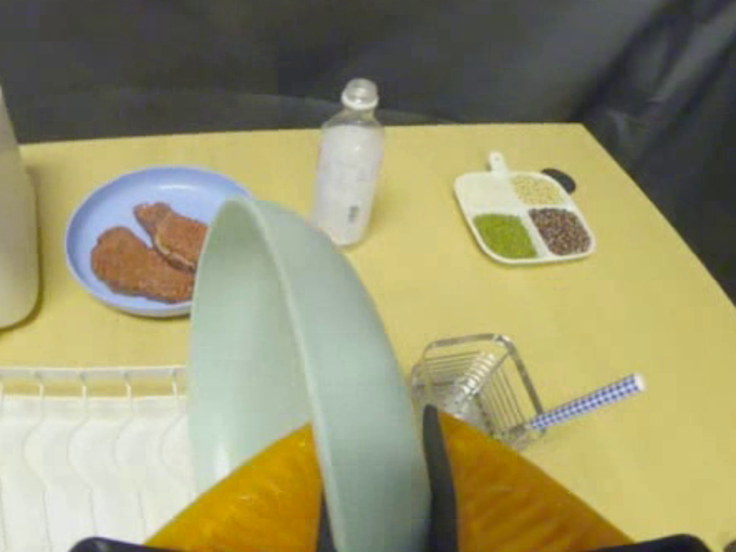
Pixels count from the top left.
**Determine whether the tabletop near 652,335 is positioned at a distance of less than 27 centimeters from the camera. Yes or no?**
No.

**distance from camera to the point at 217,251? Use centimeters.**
Approximately 21.7 centimeters.

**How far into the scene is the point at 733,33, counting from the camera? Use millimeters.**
Approximately 762 millimeters.

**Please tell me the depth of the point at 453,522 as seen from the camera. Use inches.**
Approximately 3.6 inches.

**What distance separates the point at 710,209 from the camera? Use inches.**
Approximately 39.3 inches.

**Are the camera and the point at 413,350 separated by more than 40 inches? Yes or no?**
No.

